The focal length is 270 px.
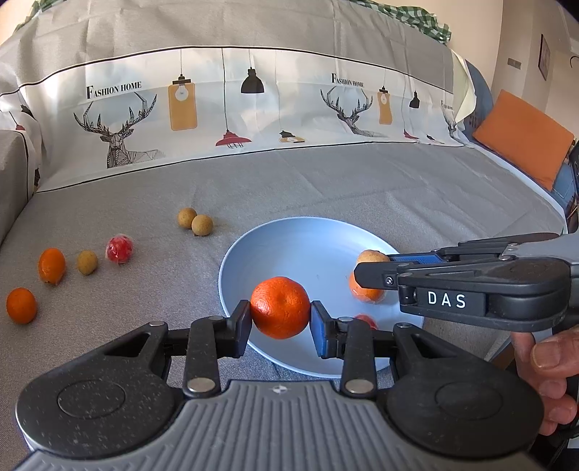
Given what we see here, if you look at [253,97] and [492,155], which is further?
[492,155]

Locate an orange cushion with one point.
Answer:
(521, 141)

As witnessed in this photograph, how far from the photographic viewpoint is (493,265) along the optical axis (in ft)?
0.31

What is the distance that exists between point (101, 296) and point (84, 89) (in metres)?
0.48

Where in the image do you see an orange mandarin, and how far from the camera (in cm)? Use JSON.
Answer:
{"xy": [280, 307], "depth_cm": 13.9}

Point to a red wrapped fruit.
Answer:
(367, 320)

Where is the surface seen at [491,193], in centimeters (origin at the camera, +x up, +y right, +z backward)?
(13.0, 57.0, -56.7)

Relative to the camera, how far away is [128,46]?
0.39 meters

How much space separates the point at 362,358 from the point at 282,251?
0.23 metres

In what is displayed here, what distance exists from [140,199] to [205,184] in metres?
0.11

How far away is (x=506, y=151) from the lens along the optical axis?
928 mm

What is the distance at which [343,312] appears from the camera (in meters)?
0.25

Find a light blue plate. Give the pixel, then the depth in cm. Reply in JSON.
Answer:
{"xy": [297, 249], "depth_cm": 30.7}

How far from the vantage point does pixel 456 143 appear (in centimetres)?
89.7

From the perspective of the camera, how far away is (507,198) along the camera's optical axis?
56.8 cm

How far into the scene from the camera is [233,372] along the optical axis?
192 millimetres

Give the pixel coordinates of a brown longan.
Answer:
(368, 255)

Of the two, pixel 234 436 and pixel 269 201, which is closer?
pixel 234 436

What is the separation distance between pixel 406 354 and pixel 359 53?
85.0cm

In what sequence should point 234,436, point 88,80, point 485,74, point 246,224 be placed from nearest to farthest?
point 234,436 → point 246,224 → point 88,80 → point 485,74

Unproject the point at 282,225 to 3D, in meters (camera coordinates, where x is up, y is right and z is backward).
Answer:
(0.018, -0.001, -0.312)

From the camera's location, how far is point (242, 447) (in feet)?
0.14
